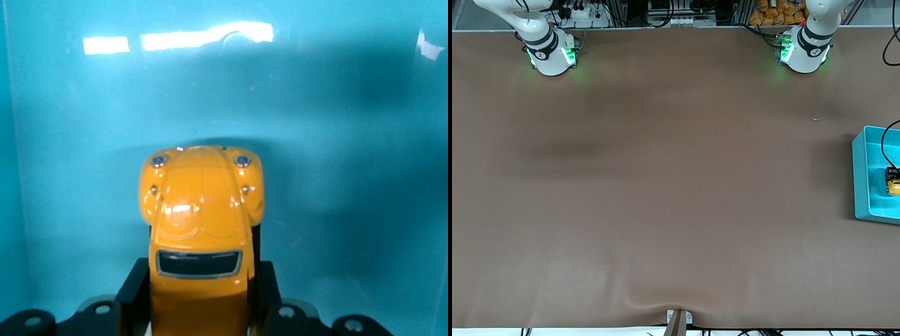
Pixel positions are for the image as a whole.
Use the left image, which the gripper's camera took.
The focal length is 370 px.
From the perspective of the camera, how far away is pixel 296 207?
0.186 meters

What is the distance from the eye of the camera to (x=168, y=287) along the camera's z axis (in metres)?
0.128

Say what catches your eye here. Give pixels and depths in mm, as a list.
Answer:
- yellow beetle car (203, 237): 130 mm

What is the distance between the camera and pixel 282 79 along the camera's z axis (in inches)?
6.68

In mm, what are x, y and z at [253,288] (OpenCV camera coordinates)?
(10, 43, 136)

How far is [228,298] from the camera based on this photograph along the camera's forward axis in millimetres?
128

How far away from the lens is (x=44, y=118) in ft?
0.608

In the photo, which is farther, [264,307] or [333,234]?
[333,234]

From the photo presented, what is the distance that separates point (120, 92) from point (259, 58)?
6.8 centimetres

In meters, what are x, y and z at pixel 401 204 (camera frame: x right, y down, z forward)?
(0.086, 0.018, 0.180)

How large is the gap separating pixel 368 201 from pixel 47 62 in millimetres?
169

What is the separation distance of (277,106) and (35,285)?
165mm

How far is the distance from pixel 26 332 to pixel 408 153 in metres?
0.166

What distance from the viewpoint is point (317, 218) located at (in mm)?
187

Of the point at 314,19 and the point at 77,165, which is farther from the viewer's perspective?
the point at 77,165

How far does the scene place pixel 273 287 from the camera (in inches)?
5.43

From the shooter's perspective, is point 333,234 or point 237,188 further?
point 333,234

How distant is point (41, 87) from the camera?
181mm
